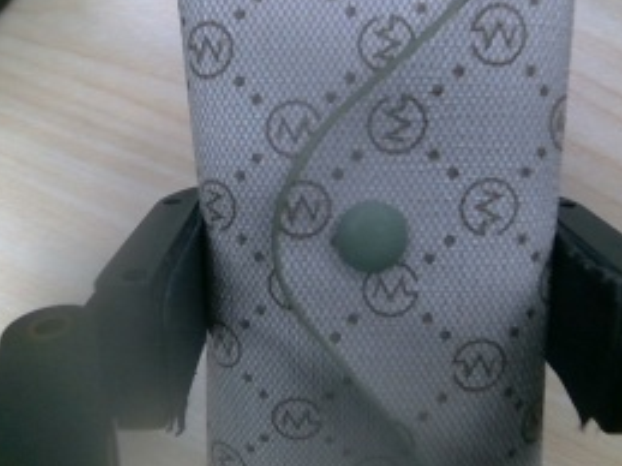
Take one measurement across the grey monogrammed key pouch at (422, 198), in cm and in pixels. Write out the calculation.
Real size ≈ 5.4 cm
Endpoints: (200, 198), (555, 198)
Apparent size = 555 − 200 = 355 px
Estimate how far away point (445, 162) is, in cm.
7.4
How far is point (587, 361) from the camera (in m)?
0.075
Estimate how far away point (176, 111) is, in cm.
12.9
